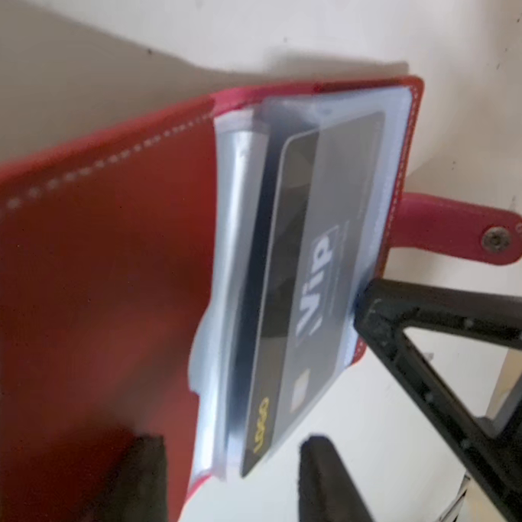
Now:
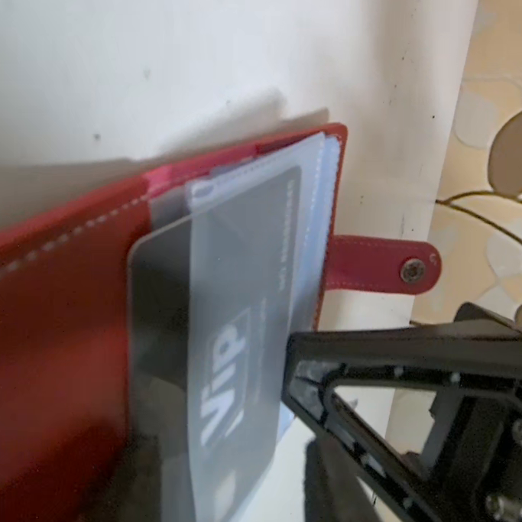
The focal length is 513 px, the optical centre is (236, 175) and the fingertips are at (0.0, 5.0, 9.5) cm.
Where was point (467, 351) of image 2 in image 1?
out of view
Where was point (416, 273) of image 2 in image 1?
[499, 242]
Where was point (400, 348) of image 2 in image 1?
[474, 304]
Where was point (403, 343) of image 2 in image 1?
[478, 301]
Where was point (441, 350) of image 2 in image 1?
[515, 311]
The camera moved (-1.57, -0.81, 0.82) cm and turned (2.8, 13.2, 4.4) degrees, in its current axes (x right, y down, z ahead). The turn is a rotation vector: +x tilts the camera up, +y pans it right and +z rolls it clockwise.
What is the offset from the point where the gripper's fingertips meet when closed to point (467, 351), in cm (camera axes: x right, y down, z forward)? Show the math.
Same point in image 1: out of view, so can't triangulate
Depth ≈ 15.3 cm
Right of the camera ≈ 6.9 cm
Down from the camera ≈ 4.9 cm
Offset = (right, down, depth) − fingertips = (6.9, 4.9, 15.3) − (0.0, 5.0, 9.5) = (6.9, -0.1, 5.8) cm
Between the fingers? no
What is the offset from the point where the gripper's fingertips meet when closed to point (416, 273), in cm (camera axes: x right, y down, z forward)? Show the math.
Same point in image 1: (499, 242)
Lens distortion: small
Without the rotation = (499, 242) rotated by (-2.8, -13.2, -4.4) degrees = (369, 246)
Parallax in x = 369 − 416 = -47 px
Pixels from centre = 369 − 236 = 133 px
Depth = (focal length × move right − pixels from centre × move ahead) / parallax = (513 × (-1.57) − 133 × 0.82) / (-47) = (-805.41 − 109.06) / (-47) = -914.47 / (-47) = 19.5 cm
Right of the camera ≈ 6.8 cm
Down from the camera ≈ 3.5 cm
Offset = (right, down, depth) − fingertips = (6.8, 3.5, 19.5) − (0.0, 5.0, 9.5) = (6.8, -1.5, 10.0) cm
Between the fingers? no
